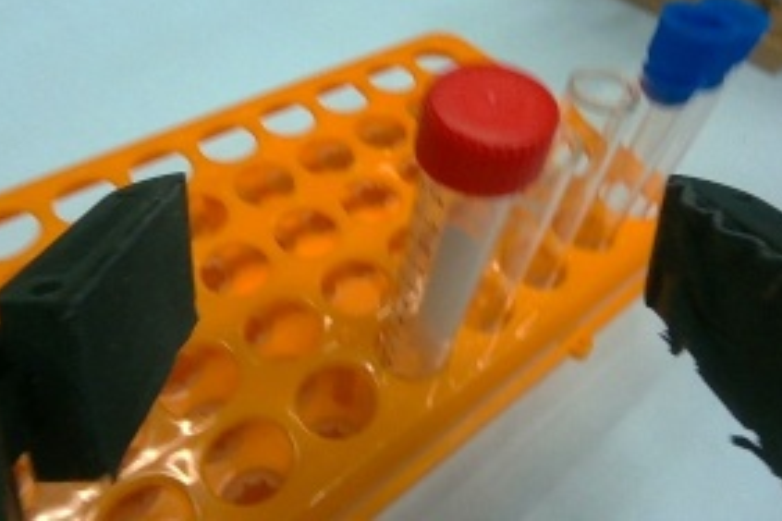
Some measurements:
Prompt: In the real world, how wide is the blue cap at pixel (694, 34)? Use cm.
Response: around 1.4 centimeters

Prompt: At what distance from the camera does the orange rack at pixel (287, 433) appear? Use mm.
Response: around 128 millimeters

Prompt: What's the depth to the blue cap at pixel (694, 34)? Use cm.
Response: around 12.6 centimeters

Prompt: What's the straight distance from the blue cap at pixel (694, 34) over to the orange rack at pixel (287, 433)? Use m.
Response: around 0.121 meters

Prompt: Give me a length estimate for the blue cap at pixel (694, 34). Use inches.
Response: around 0.9 inches

